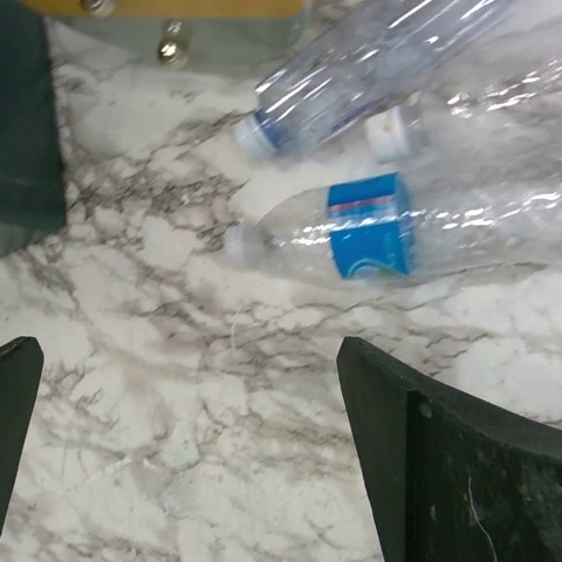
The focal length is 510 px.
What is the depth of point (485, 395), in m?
0.30
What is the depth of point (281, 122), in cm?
33.3
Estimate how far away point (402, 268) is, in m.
0.29
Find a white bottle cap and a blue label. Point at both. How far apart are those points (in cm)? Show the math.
White bottle cap: at (252, 139), depth ~ 34.3 cm
Blue label: at (369, 219), depth ~ 27.9 cm
Difference in the image plane ~ 8.6 cm
Depth difference = 34.3 - 27.9 = 6.4 cm
Distance = sqrt(difference in the image plane**2 + depth difference**2) = sqrt(8.6**2 + 6.4**2) = 10.7 cm
